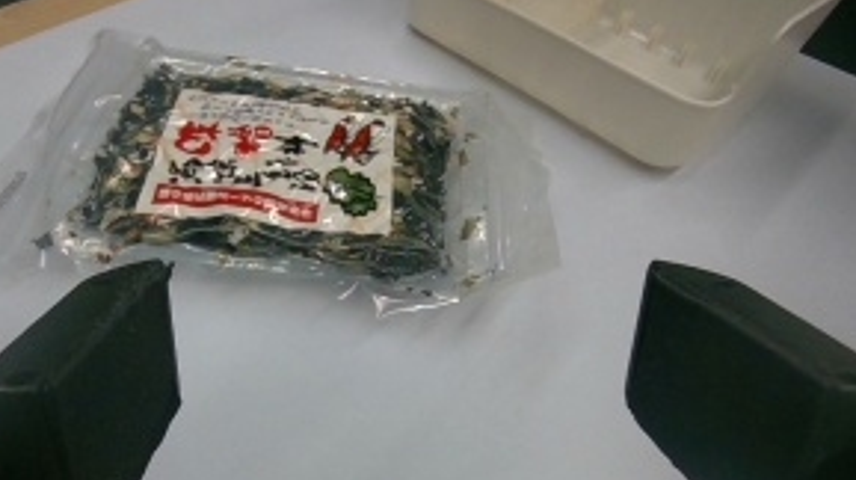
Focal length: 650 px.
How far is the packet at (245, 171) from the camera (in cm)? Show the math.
Physical size ≈ 26.9 cm
Edge pixels: (22, 143), (545, 209)
Size in pixels = sqrt((545 - 22)^2 + (209 - 143)^2) = 527 px
Depth = focal length * physical size / size in pixels = 650 * 26.9 / 527 = 33.2 cm
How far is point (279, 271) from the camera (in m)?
0.283
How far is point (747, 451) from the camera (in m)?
0.081
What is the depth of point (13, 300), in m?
0.275
